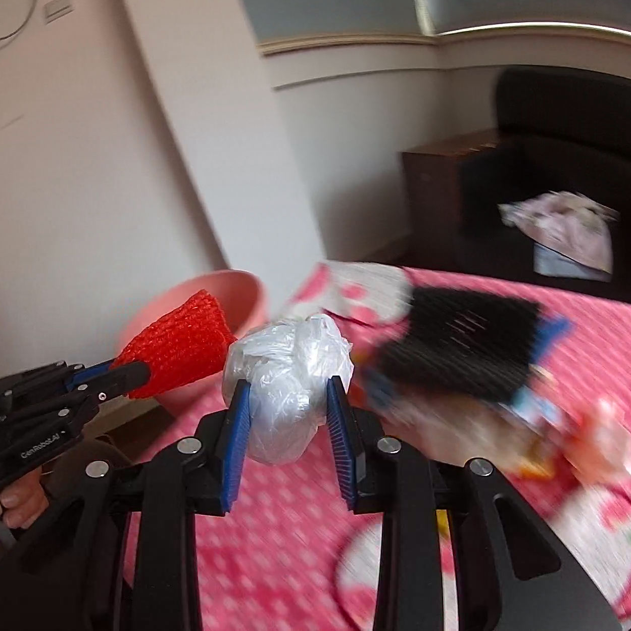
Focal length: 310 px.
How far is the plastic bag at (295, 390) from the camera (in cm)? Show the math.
True size ≈ 5.0 cm
Edge pixels: (267, 325), (314, 434)
Size in the image = √((314 − 267)² + (434 − 325)²) = 119 px
Distance = focal length × true size / size in the image = 310 × 5.0 / 119 = 13.0 cm
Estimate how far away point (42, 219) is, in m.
0.645
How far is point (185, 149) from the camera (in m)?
0.648
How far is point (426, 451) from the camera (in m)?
0.158
